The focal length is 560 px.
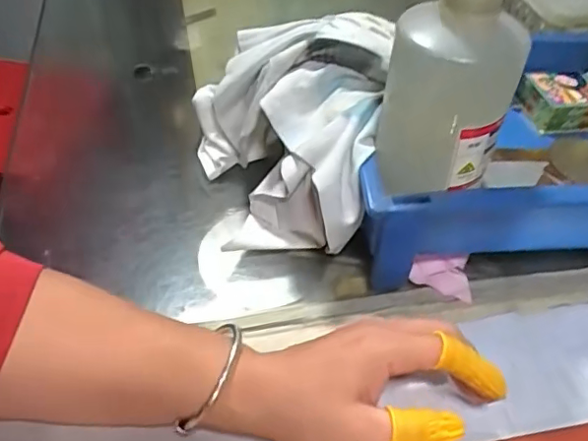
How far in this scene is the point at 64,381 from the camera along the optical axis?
0.29 m

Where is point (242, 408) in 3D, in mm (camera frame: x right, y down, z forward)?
(-25, 93, 281)

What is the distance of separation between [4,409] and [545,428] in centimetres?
29.9

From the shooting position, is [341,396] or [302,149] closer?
[341,396]

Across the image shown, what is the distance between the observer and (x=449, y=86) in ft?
1.03

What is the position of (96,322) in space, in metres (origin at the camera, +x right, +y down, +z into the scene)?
(-0.103, 0.053, 0.292)

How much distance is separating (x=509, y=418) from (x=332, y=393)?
122 mm

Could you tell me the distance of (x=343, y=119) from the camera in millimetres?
361

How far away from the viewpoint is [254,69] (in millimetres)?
416

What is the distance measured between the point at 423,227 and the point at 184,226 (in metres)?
0.18

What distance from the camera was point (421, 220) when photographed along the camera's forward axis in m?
0.34

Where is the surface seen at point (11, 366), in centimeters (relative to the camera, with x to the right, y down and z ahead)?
(-14.5, 7.5, 28.8)

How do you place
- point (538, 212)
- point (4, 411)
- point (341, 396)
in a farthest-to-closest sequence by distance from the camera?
1. point (538, 212)
2. point (4, 411)
3. point (341, 396)

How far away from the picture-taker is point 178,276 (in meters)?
0.39

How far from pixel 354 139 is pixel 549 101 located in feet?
0.68

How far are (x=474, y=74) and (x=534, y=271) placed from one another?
0.574 ft

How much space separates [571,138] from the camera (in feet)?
1.55

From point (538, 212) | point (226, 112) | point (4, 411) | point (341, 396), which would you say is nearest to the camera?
point (341, 396)

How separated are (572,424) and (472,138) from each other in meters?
0.17

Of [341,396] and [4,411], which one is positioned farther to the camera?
[4,411]

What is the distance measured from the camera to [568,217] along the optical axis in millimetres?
353

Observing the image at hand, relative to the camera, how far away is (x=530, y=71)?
47.7cm

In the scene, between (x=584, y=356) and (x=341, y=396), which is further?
(x=584, y=356)
